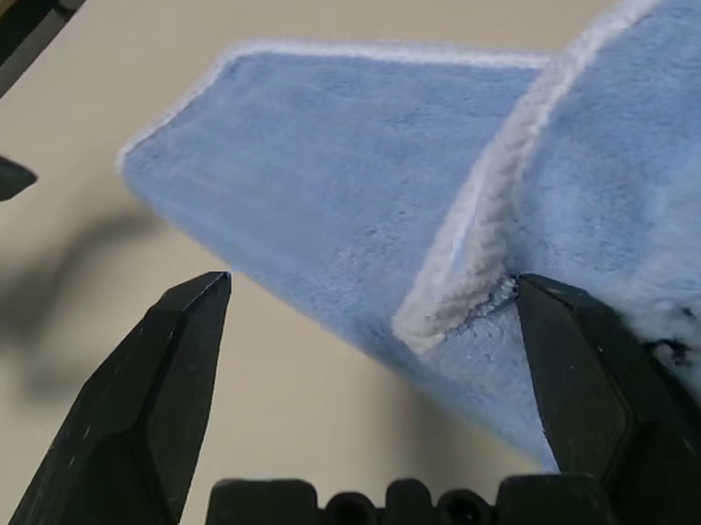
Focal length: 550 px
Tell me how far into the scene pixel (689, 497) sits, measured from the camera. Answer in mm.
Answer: 70
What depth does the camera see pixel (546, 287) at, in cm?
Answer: 11.4
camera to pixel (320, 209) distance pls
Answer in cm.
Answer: 19.6
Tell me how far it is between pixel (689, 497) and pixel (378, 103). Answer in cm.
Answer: 16.8
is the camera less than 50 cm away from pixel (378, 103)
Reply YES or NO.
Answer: YES
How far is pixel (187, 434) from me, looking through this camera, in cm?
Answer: 9.0
